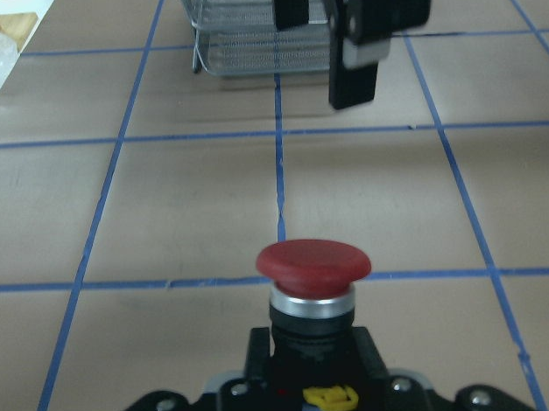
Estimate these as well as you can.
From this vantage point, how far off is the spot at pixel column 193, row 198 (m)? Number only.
0.543
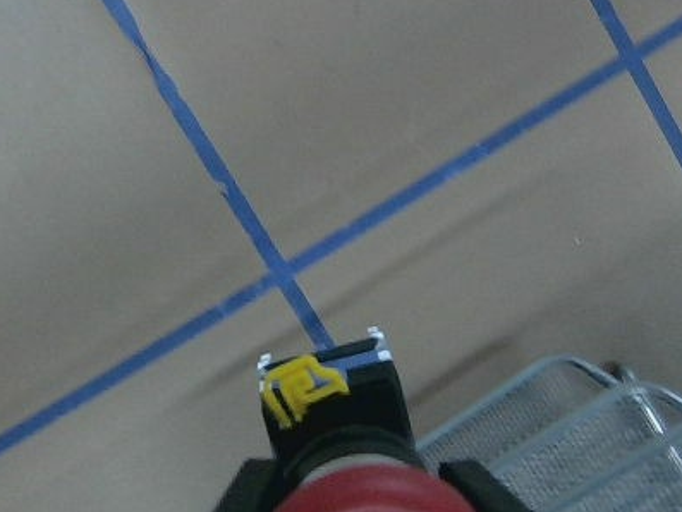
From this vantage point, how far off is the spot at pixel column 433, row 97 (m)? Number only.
0.457
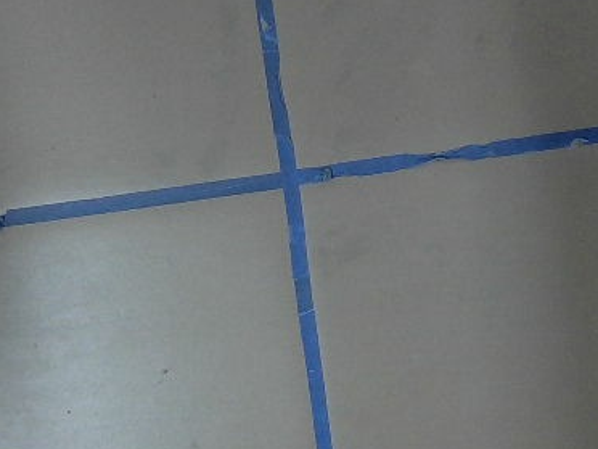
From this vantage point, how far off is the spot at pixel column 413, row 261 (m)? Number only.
0.469
